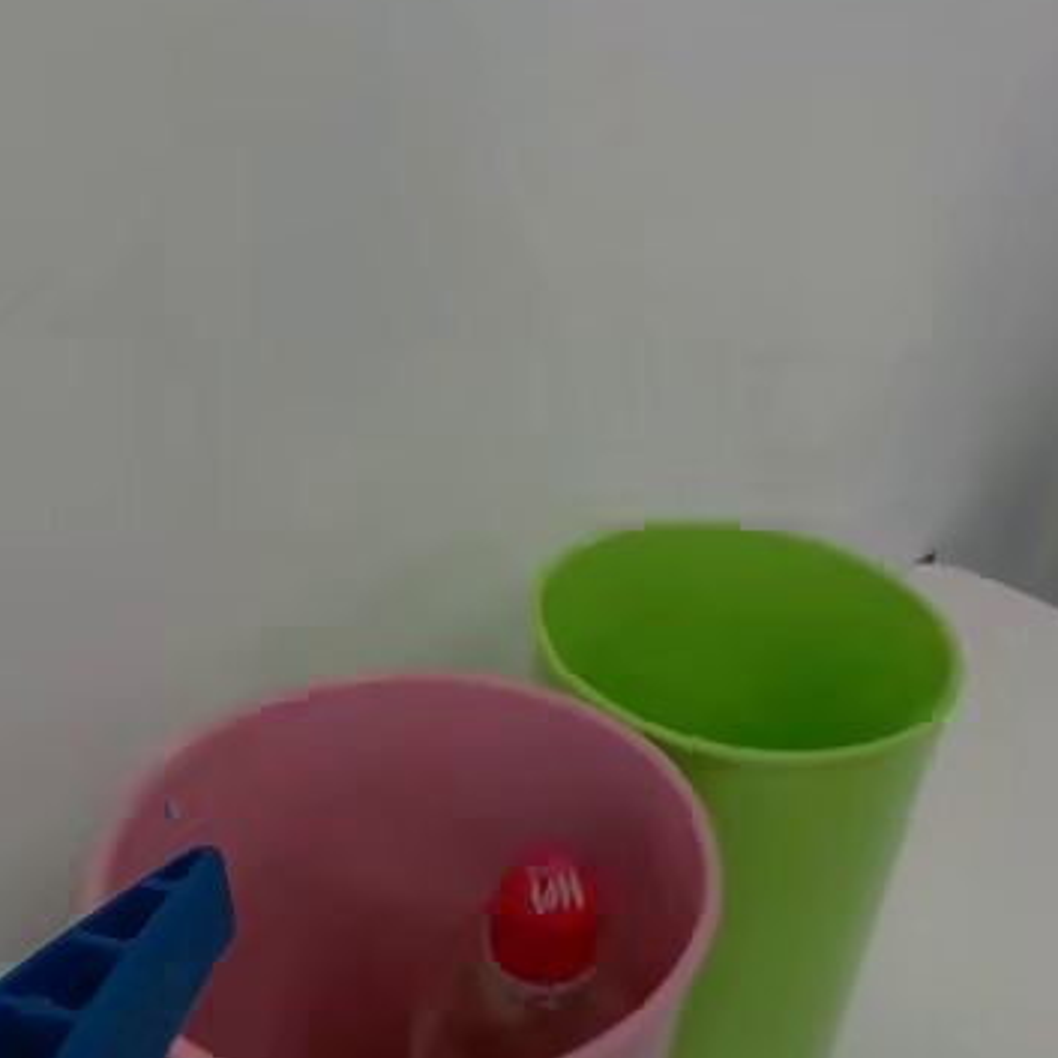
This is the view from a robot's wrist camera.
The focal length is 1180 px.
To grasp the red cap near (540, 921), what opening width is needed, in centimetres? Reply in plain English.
The span of the red cap near (540, 921) from edge to edge is 2.8 cm.

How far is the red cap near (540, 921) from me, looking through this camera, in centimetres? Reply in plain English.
The range from the camera to the red cap near (540, 921) is 31.7 cm.

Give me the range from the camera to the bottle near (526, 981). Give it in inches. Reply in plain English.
The range from the camera to the bottle near (526, 981) is 12.6 in.

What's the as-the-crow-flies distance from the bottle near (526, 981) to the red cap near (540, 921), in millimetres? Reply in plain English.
A straight line from the bottle near (526, 981) to the red cap near (540, 921) would be 19 mm long.

